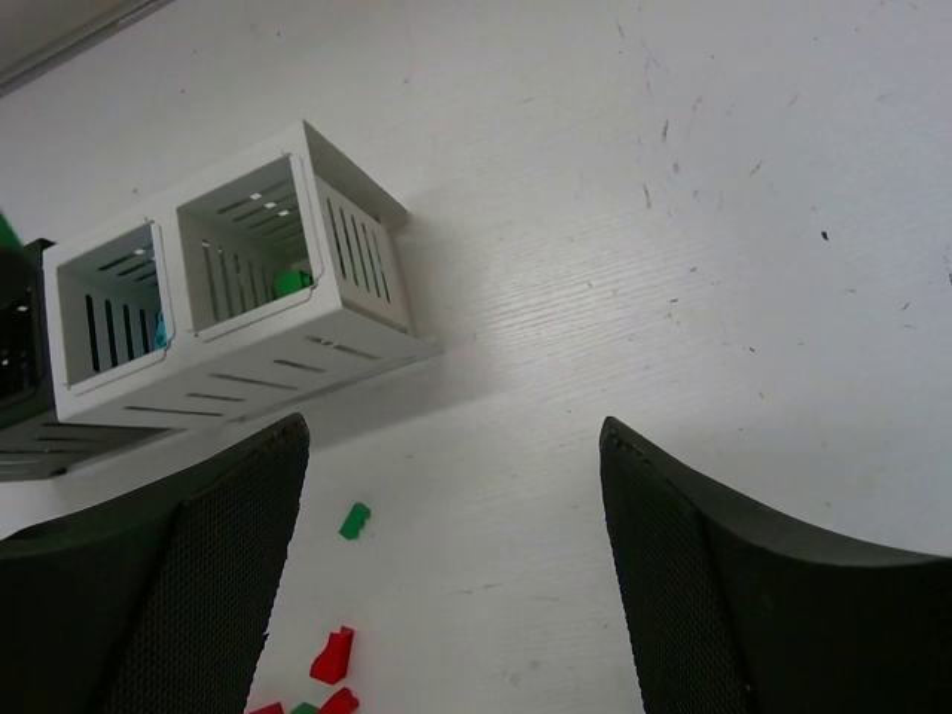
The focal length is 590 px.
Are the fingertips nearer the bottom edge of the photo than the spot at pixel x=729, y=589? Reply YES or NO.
NO
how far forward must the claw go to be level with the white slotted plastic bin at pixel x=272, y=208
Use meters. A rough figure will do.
0.20
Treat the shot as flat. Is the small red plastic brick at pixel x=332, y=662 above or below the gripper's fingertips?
below
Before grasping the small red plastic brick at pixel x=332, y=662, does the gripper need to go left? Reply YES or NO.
YES
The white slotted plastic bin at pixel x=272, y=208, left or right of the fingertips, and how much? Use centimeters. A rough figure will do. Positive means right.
-11
